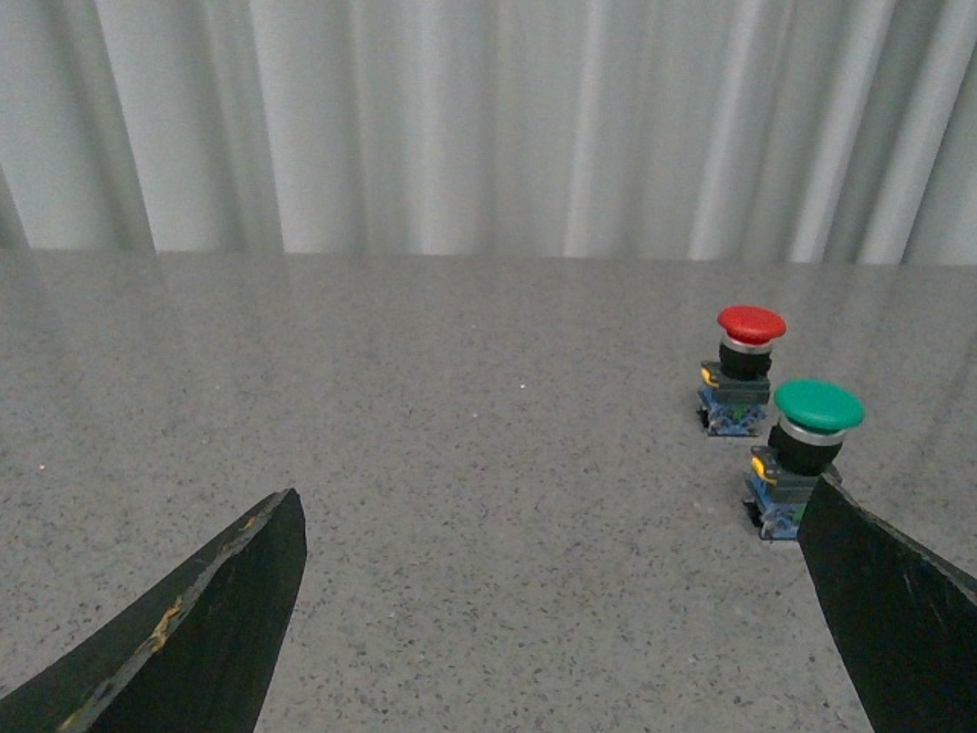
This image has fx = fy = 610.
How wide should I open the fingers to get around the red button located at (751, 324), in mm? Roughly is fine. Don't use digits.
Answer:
Thirty-seven millimetres
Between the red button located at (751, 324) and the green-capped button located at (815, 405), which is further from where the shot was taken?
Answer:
The red button
